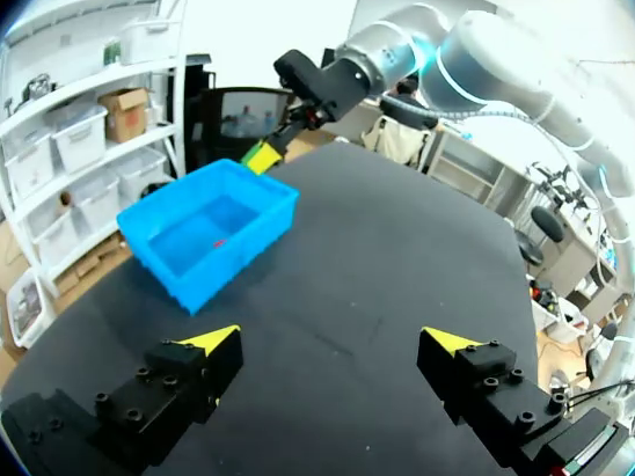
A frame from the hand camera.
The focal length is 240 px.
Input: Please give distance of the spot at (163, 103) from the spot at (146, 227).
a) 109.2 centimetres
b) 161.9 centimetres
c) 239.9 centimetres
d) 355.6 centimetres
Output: b
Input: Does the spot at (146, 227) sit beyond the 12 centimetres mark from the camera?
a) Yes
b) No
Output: a
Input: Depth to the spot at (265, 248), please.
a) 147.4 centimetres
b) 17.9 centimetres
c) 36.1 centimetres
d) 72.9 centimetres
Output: c
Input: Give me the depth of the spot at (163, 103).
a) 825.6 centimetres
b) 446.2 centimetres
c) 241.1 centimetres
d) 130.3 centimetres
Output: d
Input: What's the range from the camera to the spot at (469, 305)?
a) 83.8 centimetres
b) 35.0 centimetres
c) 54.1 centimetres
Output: b
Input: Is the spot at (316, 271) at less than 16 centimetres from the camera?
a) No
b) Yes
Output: a
